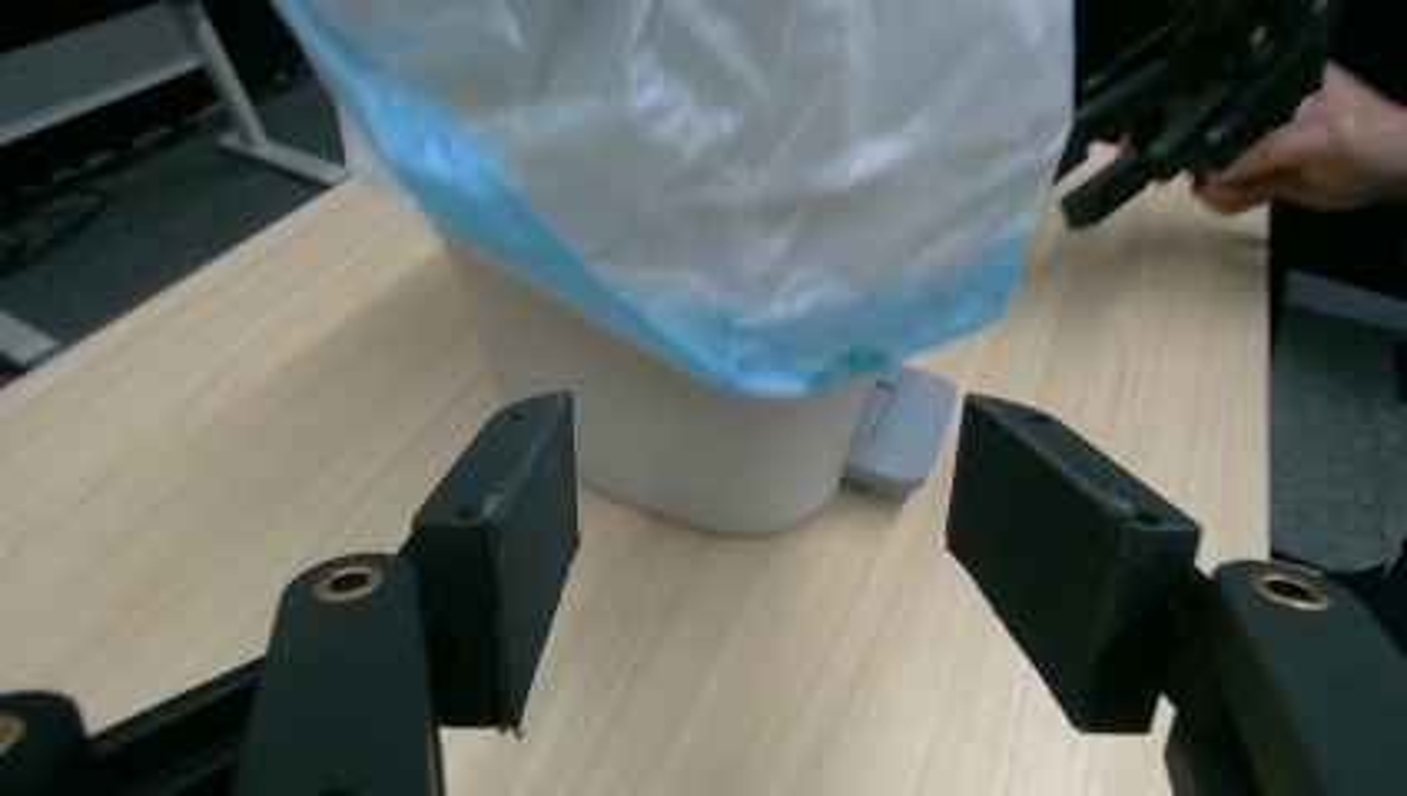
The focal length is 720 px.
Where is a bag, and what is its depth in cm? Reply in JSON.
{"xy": [754, 170], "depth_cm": 15.8}
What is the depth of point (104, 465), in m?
0.345
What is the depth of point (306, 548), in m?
0.310
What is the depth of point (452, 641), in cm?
7.2
